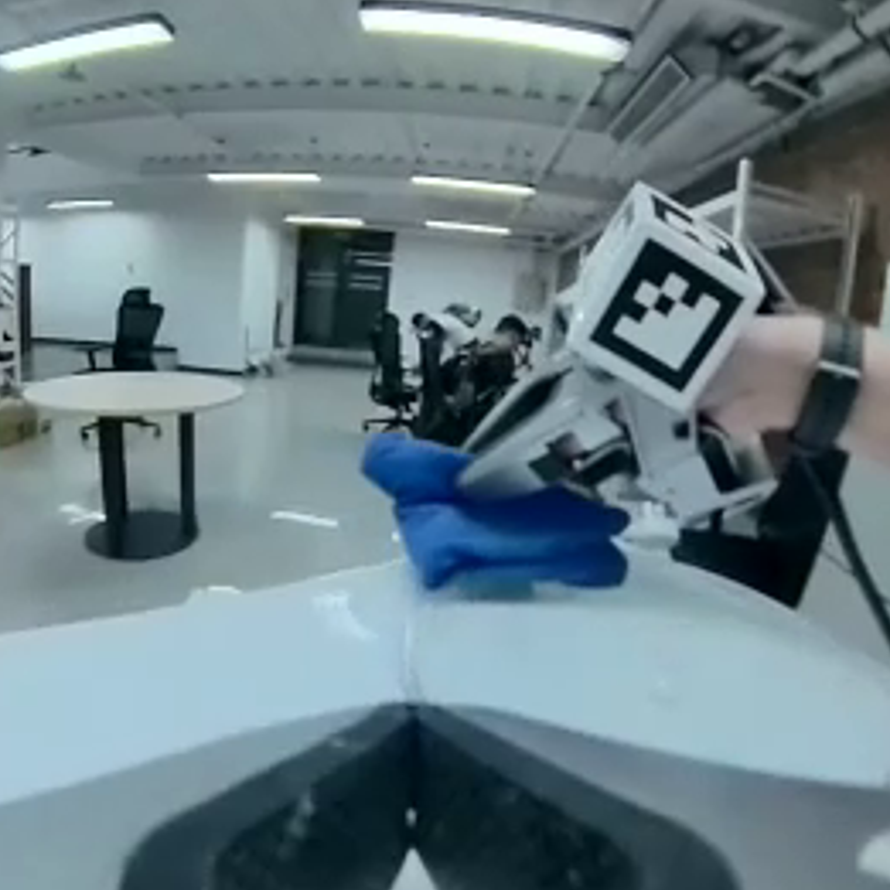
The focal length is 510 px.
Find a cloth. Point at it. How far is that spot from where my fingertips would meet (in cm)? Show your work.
Where the fingertips would meet: at (420, 688), depth ≈ 11.0 cm
Cloth: at (550, 537), depth ≈ 28.7 cm
Forward = object depth − fingertip depth = 28.7 − 11.0 = 17.7 cm
Right of the fingertips ≈ 8.7 cm
Down from the fingertips ≈ -0.5 cm
Distance = √(forward² + right² + down²) = √(17.7² + 8.7² + (-0.5)²) = 19.7 cm
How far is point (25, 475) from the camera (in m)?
2.959
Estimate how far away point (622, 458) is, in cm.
25.7
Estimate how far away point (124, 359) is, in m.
3.889
